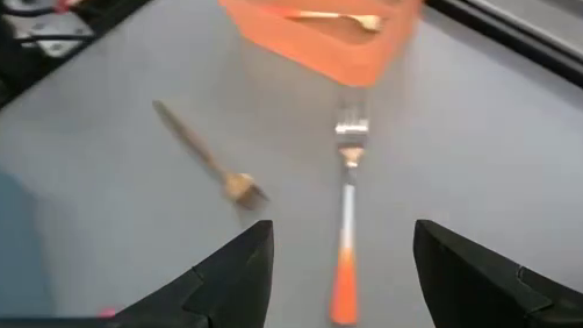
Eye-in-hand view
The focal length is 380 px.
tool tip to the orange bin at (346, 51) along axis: 24.0 centimetres
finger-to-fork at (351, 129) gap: 25.0 centimetres
